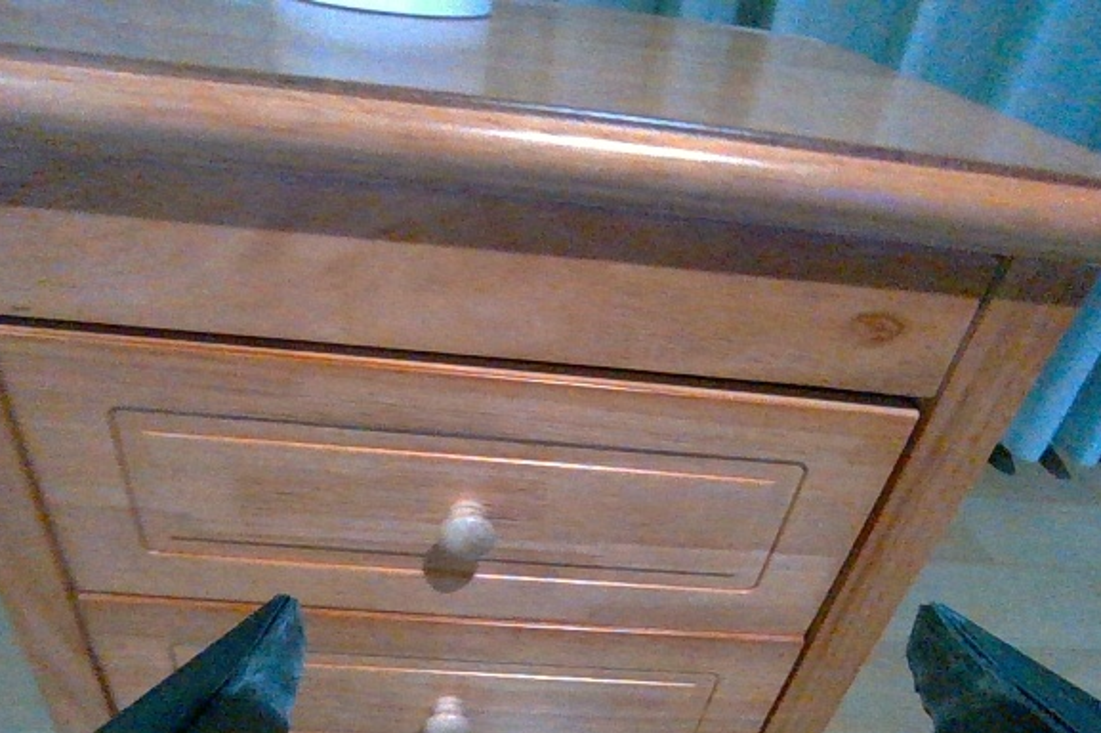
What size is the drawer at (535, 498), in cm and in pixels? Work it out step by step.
Physical span ≈ 35.7 cm
Edges: (32, 456), (857, 526)
Span in pixels = √((857 - 32)² + (526 - 456)²) = 828 px
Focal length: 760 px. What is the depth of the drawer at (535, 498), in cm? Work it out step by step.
Depth = focal length · physical span / span in pixels = 760 · 35.7 / 828 = 32.8 cm
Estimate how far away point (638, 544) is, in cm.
35.3
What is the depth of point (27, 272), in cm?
26.1
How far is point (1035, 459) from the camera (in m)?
1.09
